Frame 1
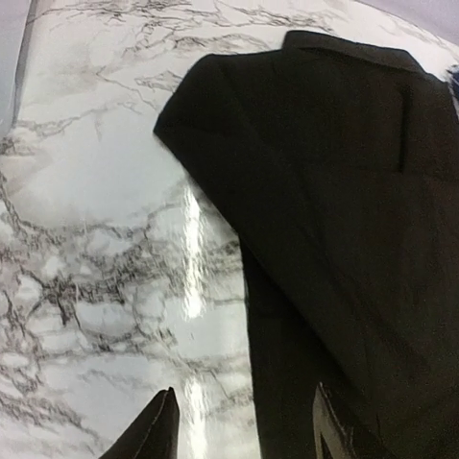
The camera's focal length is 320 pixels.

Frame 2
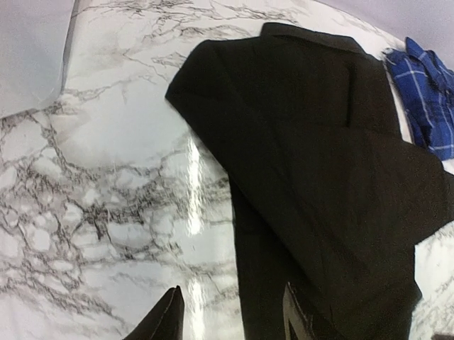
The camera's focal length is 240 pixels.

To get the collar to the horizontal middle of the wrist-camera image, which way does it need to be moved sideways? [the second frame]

left

